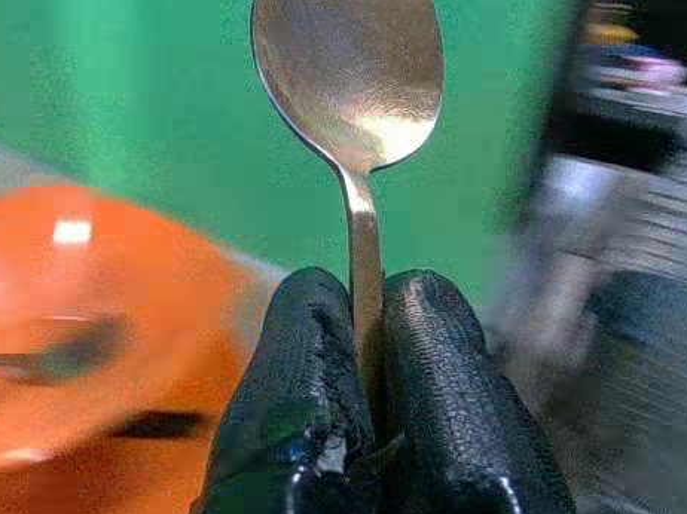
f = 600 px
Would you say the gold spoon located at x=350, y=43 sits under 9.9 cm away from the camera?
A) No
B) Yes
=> A)
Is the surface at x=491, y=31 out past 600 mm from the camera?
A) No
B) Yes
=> A)
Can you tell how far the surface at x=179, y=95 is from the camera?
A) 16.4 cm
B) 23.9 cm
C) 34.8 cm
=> C)
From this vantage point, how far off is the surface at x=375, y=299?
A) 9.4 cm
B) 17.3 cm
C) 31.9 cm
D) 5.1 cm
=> A)
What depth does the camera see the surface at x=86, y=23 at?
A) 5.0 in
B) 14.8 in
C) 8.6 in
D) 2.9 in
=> B)
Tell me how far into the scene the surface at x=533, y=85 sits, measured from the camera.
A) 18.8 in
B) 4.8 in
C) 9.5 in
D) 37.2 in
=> C)
